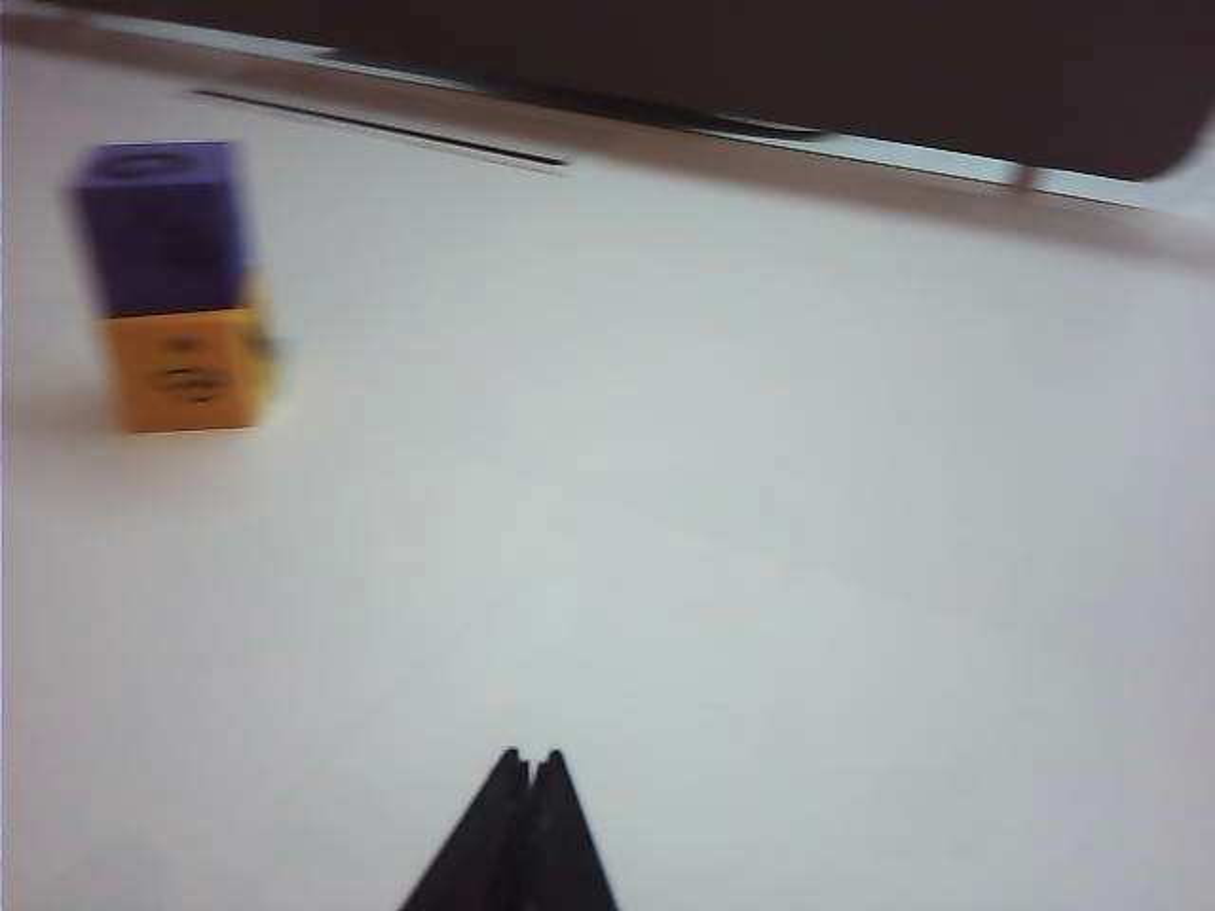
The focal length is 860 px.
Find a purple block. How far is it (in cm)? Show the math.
Location: (158, 200)
Edge pixels: (153, 145), (168, 311)
Size in the image = √((168 - 153)² + (311 - 145)²) = 167 px
Actual size ≈ 6.3 cm
Distance from the camera = focal length × actual size / size in the image = 860 × 6.3 / 167 = 32.4 cm
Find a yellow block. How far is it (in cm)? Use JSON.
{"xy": [192, 371], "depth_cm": 34.2}
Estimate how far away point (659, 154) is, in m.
0.69
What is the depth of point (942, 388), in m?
0.42
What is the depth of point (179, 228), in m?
0.32
